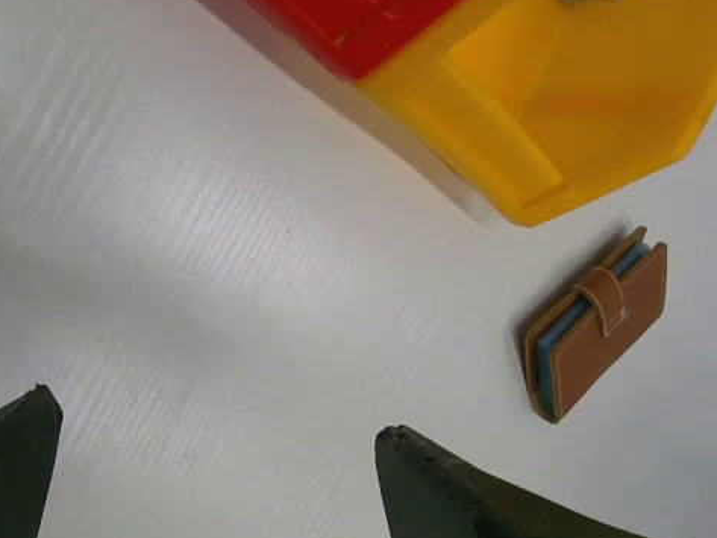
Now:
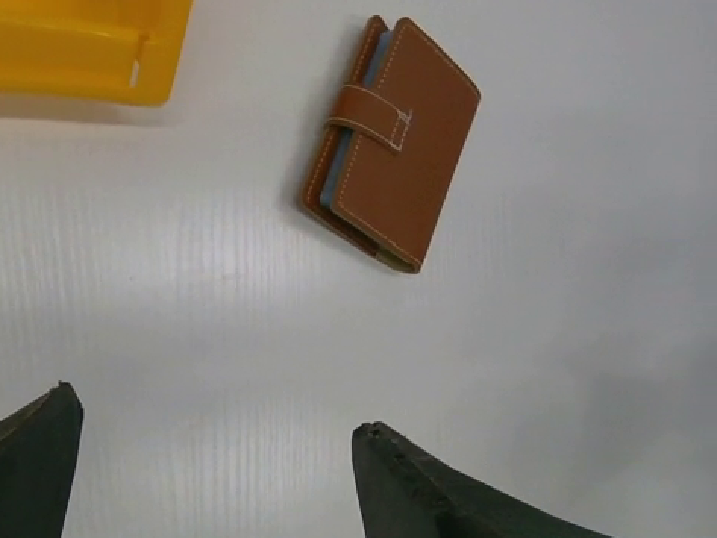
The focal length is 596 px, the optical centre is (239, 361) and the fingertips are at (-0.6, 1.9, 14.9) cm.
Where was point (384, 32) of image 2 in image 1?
[640, 242]
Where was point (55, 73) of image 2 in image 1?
[489, 169]
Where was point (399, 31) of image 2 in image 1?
[656, 251]
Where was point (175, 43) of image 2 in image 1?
[578, 203]
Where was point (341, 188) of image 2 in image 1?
[563, 345]
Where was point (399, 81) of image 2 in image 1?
[635, 286]
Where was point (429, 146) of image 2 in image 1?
[618, 340]
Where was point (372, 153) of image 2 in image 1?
[591, 329]
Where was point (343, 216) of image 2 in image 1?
[552, 367]
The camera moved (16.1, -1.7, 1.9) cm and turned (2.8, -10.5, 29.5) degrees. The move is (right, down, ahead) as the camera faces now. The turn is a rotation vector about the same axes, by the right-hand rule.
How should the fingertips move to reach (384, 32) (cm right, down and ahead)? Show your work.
Same point in image 1: (640, 242)
Lens distortion: small
With the camera's turn undone = (640, 242) rotated by (-2.8, 10.5, -29.5) degrees = (683, 23)
Shift in x = 683 - 384 = 299 px
Pixels from centre = 683 - 239 = 444 px
Depth = (focal length * move right - pixels from centre * move ahead) / shift = (596 * 16.1 - 444 * 1.9) / 299 = (9595.6 - 843.6) / 299 = 8752 / 299 = 29.3 cm
Right of the camera: about 7.2 cm
Down from the camera: about -16.4 cm
Offset = (right, down, depth) - fingertips = (7.2, -16.4, 29.3) - (-0.6, 1.9, 14.9) = (7.8, -18.3, 14.4) cm
If I closed now, would that point be between the fingertips? no
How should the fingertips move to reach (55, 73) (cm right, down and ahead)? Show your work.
Same point in image 1: (489, 169)
Lens distortion: small
With the camera's turn undone = (489, 169) rotated by (-2.8, 10.5, -29.5) degrees = (484, 54)
Shift in x = 484 - 55 = 429 px
Pixels from centre = 484 - 239 = 245 px
Depth = (focal length * move right - pixels from centre * move ahead) / shift = (596 * 16.1 - 245 * 1.9) / 429 = (9595.6 - 465.5) / 429 = 9130.1 / 429 = 21.3 cm
Right of the camera = (x - centre x) * depth / focal length = (55 - 239) * 21.3 / 596 = -6.6 cm
Down from the camera = (y - centre y) * depth / focal length = (73 - 361) * 21.3 / 596 = -10.3 cm
Offset = (right, down, depth) - fingertips = (-6.6, -10.3, 21.3) - (-0.6, 1.9, 14.9) = (-6.0, -12.2, 6.4) cm
If I closed now, would that point be between the fingertips? no
